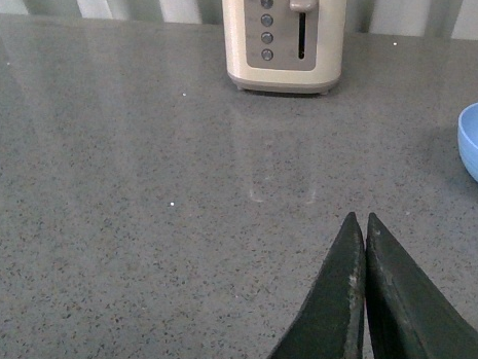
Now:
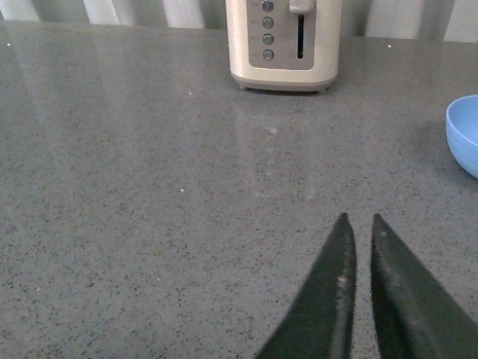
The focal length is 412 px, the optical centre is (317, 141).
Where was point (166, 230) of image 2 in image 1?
[153, 251]
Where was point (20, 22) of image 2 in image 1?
[7, 15]
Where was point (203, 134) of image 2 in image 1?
[196, 140]
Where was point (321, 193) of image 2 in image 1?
[322, 208]
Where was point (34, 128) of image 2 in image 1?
[16, 132]
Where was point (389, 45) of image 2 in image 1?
[394, 43]
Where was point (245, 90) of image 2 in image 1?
[242, 91]
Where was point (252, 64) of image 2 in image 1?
[250, 64]
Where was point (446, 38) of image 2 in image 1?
[454, 35]
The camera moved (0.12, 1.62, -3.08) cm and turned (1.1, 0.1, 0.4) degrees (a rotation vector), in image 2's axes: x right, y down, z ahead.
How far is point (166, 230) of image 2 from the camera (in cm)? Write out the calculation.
In image 1: (153, 251)
Lens distortion: small
Without the rotation = (153, 251) rotated by (-1.1, -0.1, -0.4) degrees = (152, 261)
Shift in y = 261 - 230 = 31 px
Pixels from centre = 261 - 141 = 120 px
Depth = (focal length * move down - pixels from centre * move ahead) / shift = (412 * 1.62 - 120 * (-3.08)) / 31 = (667.44 - (-369.6)) / 31 = 1037.04 / 31 = 33.5 cm
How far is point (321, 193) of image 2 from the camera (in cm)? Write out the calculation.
In image 1: (322, 208)
Lens distortion: small
Without the rotation = (322, 208) rotated by (-1.1, -0.1, -0.4) degrees = (322, 216)
Shift in y = 216 - 193 = 23 px
Pixels from centre = 216 - 141 = 75 px
Depth = (focal length * move down - pixels from centre * move ahead) / shift = (412 * 1.62 - 75 * (-3.08)) / 23 = (667.44 - (-231)) / 23 = 898.44 / 23 = 39.1 cm
